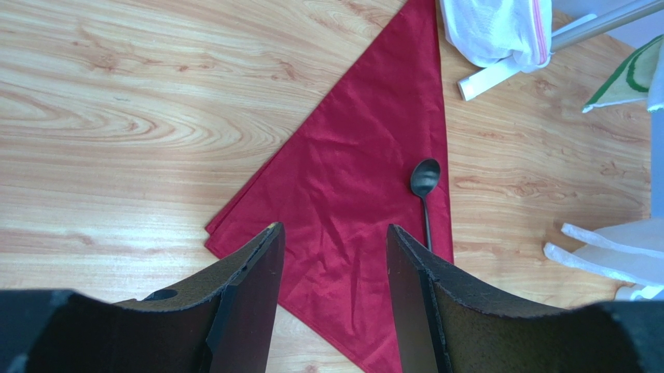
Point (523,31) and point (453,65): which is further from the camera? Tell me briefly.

Point (453,65).

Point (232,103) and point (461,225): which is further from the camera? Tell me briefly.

Point (461,225).

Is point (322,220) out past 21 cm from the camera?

Yep.

